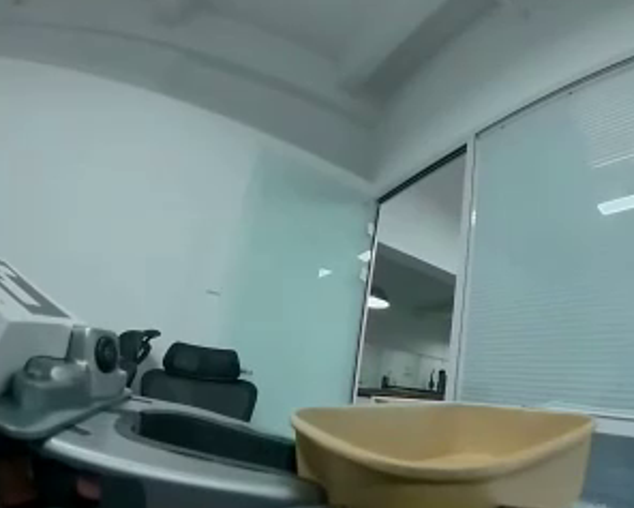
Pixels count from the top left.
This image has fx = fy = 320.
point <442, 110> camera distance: 2.15 metres
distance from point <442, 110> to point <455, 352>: 1.74 metres
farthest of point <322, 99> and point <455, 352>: Point <322, 99>
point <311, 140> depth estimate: 2.44 metres
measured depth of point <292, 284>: 2.06 metres
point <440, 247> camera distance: 1.89 metres
